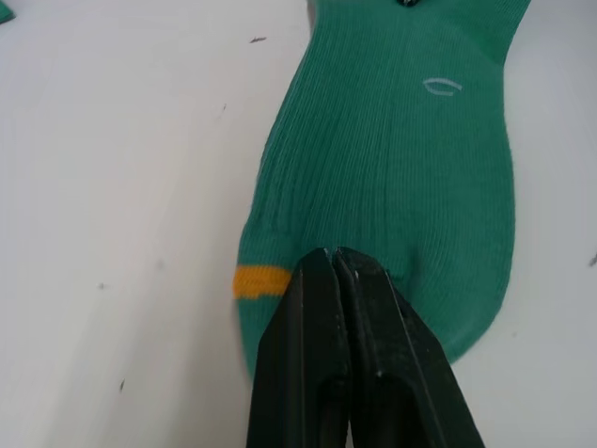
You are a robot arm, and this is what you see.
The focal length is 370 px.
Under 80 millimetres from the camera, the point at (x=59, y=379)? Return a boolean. false
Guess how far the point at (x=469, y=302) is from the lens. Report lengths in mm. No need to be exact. 96 millimetres
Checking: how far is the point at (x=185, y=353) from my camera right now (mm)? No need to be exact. 107 millimetres
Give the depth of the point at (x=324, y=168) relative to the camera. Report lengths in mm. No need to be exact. 112 millimetres
